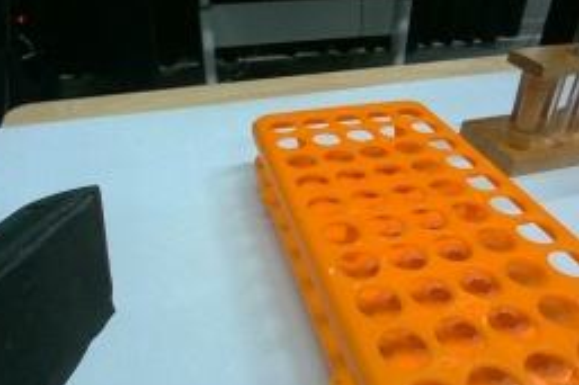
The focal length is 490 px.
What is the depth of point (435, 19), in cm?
249.4
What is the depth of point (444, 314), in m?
0.19
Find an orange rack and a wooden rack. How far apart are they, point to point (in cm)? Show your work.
Orange rack: at (483, 368), depth ≈ 16.9 cm
Wooden rack: at (505, 136), depth ≈ 38.4 cm
Difference in the image plane ≈ 14.2 cm
Depth difference = 38.4 - 16.9 = 21.5 cm
Total distance = √(difference in the image plane² + depth difference²) = √(14.2² + 21.5²) = 25.8 cm
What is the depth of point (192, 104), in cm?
50.1
